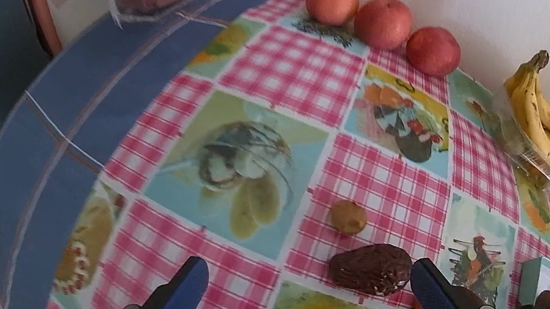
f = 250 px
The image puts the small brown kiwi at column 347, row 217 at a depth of 0.166 m.
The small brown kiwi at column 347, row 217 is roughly 0.028 m across.
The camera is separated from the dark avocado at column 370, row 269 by 0.146 m.
